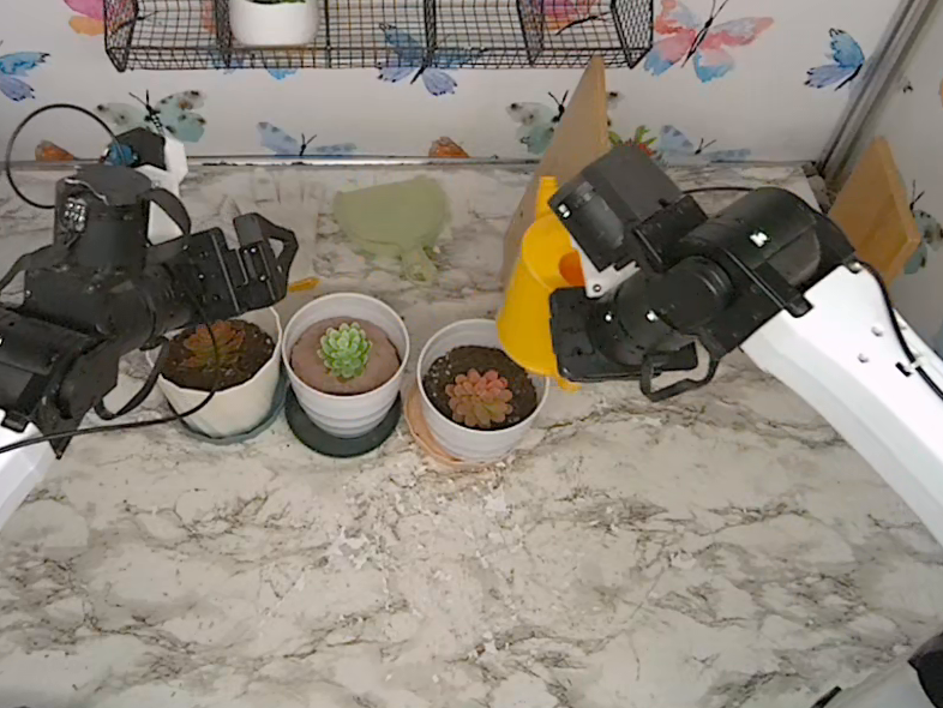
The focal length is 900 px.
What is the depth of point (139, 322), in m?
0.585
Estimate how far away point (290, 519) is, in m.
0.921
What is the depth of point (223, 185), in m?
1.230
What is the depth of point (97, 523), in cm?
92.2
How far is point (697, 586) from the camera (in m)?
0.879
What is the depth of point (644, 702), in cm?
81.3
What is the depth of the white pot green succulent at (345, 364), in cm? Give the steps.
Real size ≈ 15.2 cm
Endpoints: (345, 291), (345, 437)
Apparent size = 437 - 291 = 146 px
Distance = focal length * real size / apparent size = 900 * 15.2 / 146 = 93.7 cm
